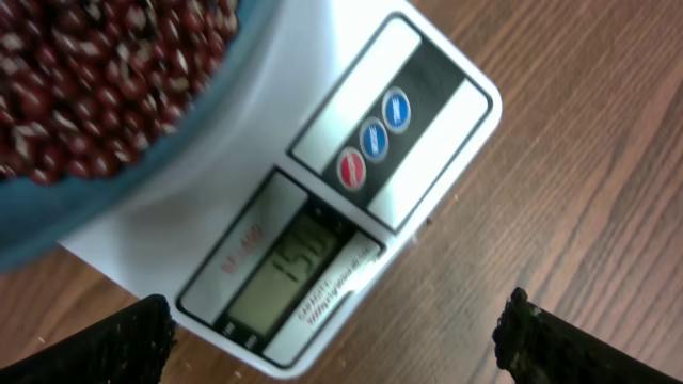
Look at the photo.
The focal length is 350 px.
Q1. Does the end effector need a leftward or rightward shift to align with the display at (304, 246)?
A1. left

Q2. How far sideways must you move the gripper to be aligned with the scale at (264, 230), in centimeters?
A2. left 3.0 centimeters

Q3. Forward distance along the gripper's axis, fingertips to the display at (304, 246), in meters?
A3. 0.044 meters

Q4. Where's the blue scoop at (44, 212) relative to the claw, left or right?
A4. left

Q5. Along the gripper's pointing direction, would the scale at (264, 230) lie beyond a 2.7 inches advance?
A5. nope

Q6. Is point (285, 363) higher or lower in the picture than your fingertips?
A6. lower

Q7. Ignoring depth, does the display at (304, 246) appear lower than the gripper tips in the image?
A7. nope

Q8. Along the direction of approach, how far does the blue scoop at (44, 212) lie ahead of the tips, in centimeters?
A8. 1.4 centimeters

